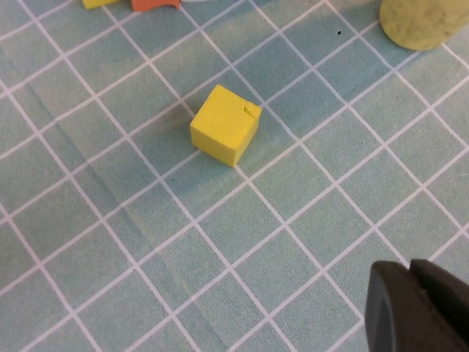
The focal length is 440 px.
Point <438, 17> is 54 mm above the table.
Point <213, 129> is 37 mm above the table.
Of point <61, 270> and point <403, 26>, point <403, 26> is higher.
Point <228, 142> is 37 mm above the table.
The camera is 310 mm above the table.
